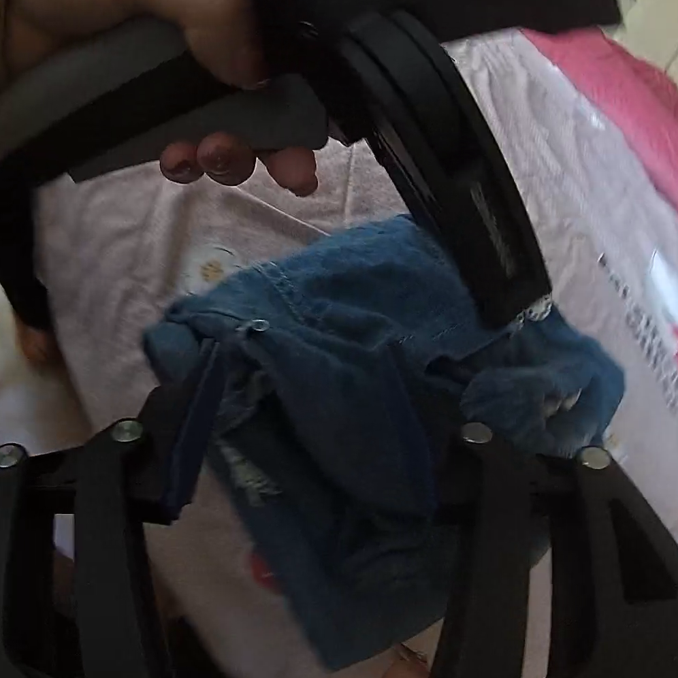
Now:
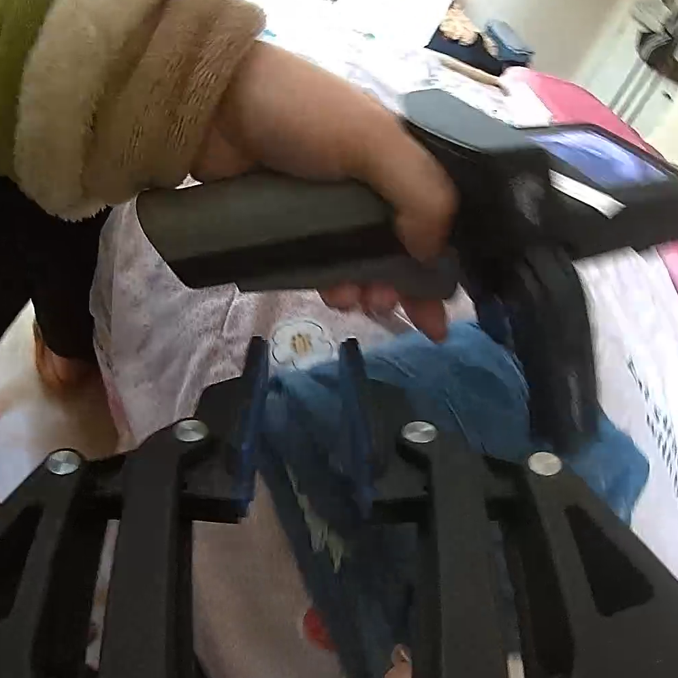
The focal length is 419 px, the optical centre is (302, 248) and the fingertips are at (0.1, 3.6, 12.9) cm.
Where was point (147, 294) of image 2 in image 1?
[71, 249]
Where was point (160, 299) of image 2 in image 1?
[81, 252]
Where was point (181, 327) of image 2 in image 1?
[99, 274]
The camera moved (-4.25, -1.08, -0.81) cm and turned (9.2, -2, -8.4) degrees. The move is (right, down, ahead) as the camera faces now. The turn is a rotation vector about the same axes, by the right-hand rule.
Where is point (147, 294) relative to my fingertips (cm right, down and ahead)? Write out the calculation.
Match in image 1: (71, 249)
Lens distortion: too large to triangulate
Estimated depth ≈ 24.8 cm
Right of the camera ≈ -9.7 cm
Down from the camera ≈ 2.9 cm
Offset = (right, down, depth) - fingertips = (-9.7, 2.9, 24.8) - (0.1, 3.6, 12.9) = (-9.8, -0.7, 11.9) cm
Would the fingertips close on that exact spot? no
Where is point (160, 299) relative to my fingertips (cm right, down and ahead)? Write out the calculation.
Match in image 1: (81, 252)
Lens distortion: too large to triangulate
Estimated depth ≈ 24.1 cm
Right of the camera ≈ -8.6 cm
Down from the camera ≈ 3.1 cm
Offset = (right, down, depth) - fingertips = (-8.6, 3.1, 24.1) - (0.1, 3.6, 12.9) = (-8.7, -0.5, 11.2) cm
Would the fingertips close on that exact spot? no
